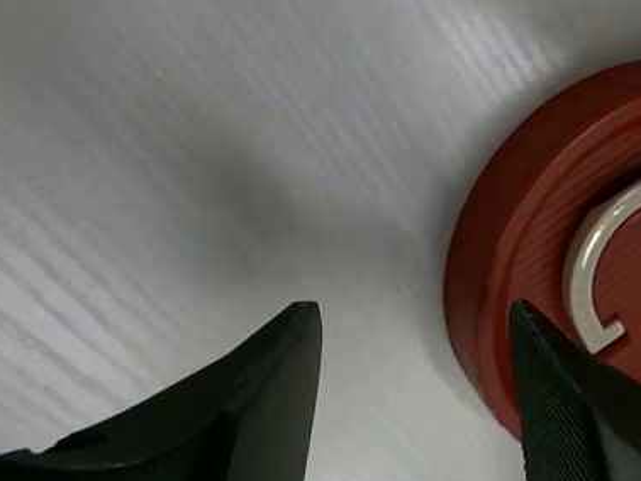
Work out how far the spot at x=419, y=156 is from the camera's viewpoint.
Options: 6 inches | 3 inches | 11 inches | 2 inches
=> 6 inches
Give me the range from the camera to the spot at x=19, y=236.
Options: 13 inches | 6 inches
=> 6 inches
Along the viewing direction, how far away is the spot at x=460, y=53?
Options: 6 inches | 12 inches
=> 6 inches
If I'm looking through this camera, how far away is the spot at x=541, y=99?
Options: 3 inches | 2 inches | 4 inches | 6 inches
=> 6 inches
